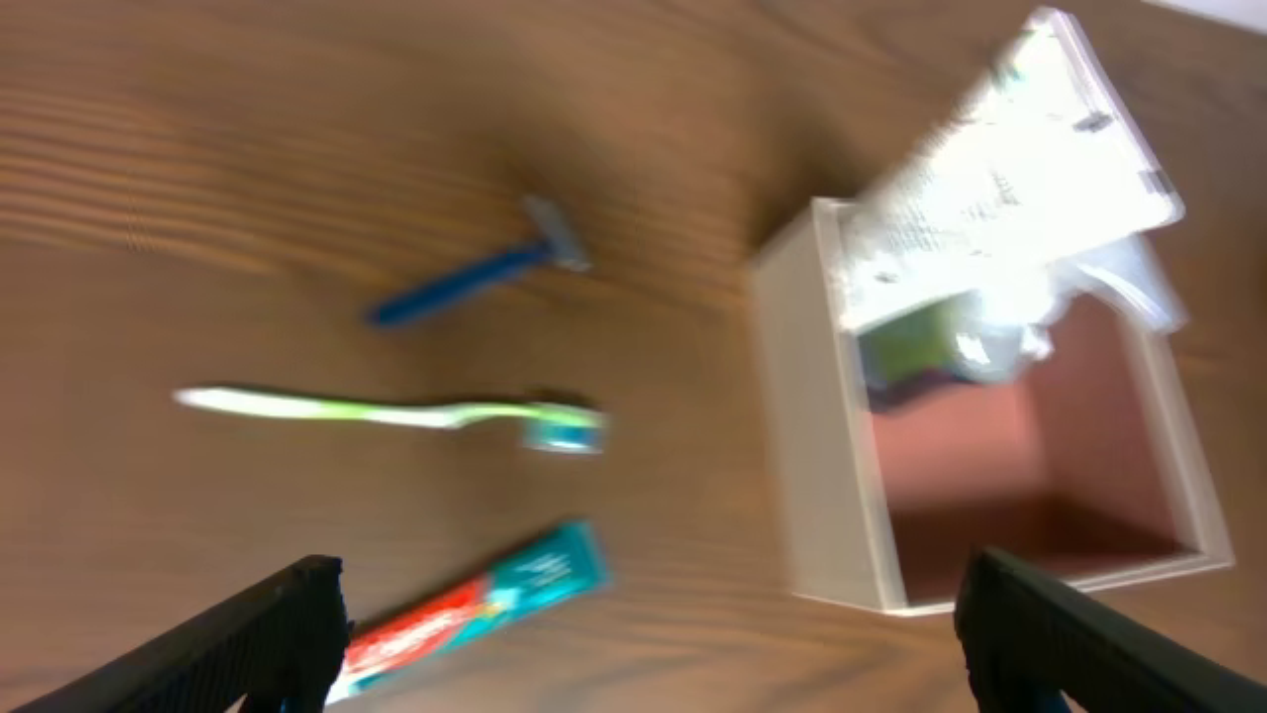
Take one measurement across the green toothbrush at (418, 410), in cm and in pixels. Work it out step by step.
Actual span ~ 19.3 cm
Edges: (203, 386), (601, 432)
Apparent span = sqrt((601 - 203)**2 + (432 - 386)**2) = 401 px
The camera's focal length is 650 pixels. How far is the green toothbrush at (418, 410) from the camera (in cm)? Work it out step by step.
Depth = focal length * actual span / apparent span = 650 * 19.3 / 401 = 31.3 cm
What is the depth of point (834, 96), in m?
0.446
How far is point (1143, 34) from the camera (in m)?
0.554
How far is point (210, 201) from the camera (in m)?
0.324
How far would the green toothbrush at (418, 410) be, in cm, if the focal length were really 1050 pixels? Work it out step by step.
Depth = focal length * actual span / apparent span = 1050 * 19.3 / 401 = 50.5 cm
